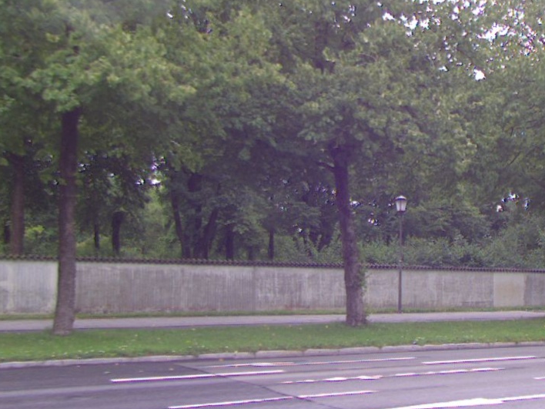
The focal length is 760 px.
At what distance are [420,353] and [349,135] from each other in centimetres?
629

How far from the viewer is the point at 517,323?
68.1ft

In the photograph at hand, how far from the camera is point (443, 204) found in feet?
171

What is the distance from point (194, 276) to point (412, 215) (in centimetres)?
2155

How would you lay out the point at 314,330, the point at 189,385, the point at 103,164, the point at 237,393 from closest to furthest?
the point at 237,393 → the point at 189,385 → the point at 314,330 → the point at 103,164

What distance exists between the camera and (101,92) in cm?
1808

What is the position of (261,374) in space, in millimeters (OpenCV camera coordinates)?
(-147, 2492, 11472)

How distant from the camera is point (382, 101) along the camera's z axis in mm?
17887

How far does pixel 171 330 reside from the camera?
17576 millimetres

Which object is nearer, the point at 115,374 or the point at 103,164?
the point at 115,374

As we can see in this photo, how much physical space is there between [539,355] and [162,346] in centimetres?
747

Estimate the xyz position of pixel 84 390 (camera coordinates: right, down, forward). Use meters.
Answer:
(-2.42, 2.34, 10.09)

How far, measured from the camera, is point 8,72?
14490mm

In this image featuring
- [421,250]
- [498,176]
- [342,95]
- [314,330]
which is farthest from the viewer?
[421,250]

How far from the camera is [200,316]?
22.1 metres

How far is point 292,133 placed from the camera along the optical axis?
65.8 feet

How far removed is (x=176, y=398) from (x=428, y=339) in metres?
10.0

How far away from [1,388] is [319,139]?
10.2m

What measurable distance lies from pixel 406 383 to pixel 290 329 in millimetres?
8281

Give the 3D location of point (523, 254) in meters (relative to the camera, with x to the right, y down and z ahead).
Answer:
(13.06, 2.47, 38.21)

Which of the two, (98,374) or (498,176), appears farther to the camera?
(498,176)

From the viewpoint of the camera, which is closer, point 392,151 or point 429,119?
point 429,119

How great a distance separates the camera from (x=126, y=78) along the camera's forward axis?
13456 mm
